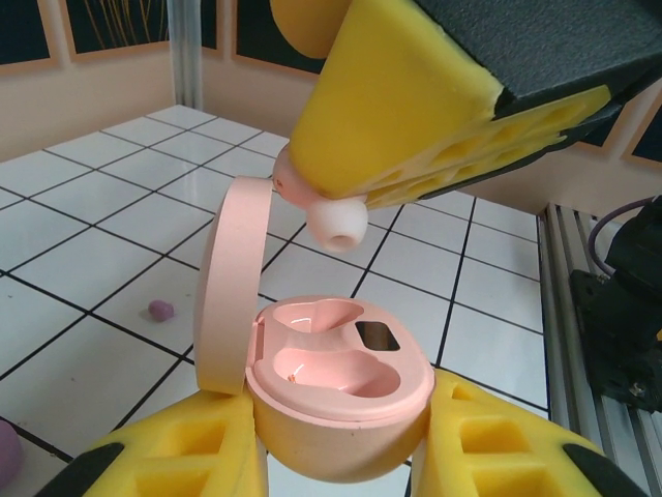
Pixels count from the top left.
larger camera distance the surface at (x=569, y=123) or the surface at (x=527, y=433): surface at (x=569, y=123)
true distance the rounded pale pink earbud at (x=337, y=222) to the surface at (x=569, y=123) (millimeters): 59
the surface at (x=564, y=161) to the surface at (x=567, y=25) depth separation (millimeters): 596
